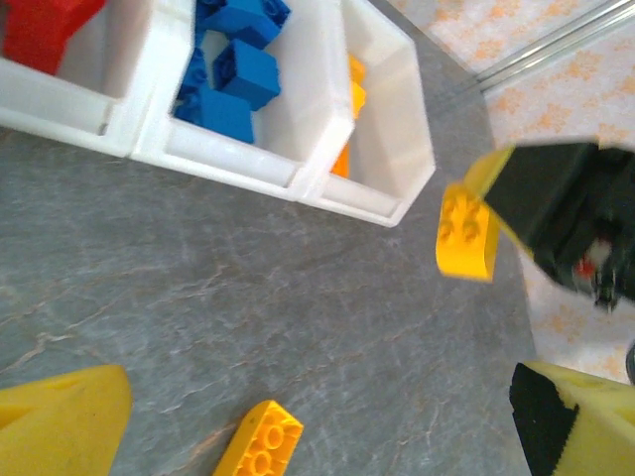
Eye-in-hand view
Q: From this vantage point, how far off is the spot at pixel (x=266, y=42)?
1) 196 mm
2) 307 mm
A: 2
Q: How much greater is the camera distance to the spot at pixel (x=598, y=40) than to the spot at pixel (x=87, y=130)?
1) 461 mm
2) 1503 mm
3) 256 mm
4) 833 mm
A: 1
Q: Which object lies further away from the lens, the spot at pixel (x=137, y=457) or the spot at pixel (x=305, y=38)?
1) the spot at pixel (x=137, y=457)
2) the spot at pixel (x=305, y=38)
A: 2
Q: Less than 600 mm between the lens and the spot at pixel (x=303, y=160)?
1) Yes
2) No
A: 1
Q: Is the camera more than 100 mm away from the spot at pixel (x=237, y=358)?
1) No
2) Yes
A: 2
